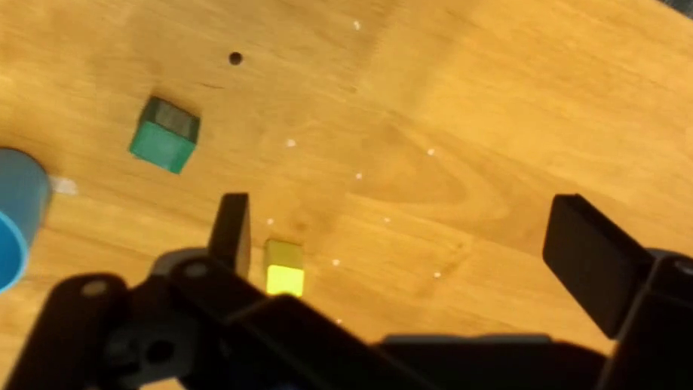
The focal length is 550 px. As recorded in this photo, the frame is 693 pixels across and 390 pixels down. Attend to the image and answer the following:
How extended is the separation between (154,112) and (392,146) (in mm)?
178

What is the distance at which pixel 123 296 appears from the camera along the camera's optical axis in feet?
0.341

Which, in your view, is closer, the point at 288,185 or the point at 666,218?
the point at 288,185

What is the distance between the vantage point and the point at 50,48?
0.355 m

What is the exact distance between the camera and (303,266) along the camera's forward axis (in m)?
0.474

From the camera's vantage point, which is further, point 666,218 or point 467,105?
point 666,218

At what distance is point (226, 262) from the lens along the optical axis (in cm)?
12.1

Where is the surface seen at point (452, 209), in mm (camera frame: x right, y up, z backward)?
(87, -12, -467)

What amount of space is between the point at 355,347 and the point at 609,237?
8.1 centimetres

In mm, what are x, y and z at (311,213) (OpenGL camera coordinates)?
(-29, -15, -447)

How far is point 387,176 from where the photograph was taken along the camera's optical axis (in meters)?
0.441

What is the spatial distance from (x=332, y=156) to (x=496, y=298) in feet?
0.710

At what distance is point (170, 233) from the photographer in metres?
0.436

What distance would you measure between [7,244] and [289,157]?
0.212 metres

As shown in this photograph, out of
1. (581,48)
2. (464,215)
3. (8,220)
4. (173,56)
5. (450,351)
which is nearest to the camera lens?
(450,351)

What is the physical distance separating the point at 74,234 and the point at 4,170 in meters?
0.085

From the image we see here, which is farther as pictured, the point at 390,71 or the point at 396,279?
the point at 396,279

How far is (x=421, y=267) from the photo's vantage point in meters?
0.492

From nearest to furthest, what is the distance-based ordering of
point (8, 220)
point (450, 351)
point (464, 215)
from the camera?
point (450, 351) < point (8, 220) < point (464, 215)

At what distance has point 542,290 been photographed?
20.78 inches

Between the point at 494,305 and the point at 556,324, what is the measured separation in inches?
2.87

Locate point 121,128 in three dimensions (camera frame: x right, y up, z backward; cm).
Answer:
(-16.3, 4.8, -38.9)

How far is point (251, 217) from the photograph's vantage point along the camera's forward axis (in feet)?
1.451
